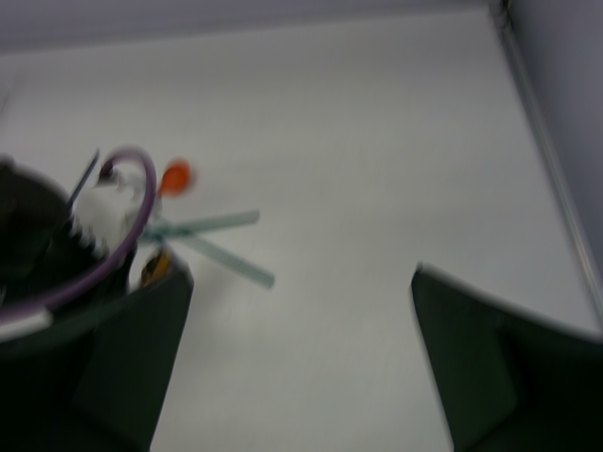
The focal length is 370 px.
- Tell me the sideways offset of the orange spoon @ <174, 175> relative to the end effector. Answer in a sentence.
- It comes to 16.4 cm left.
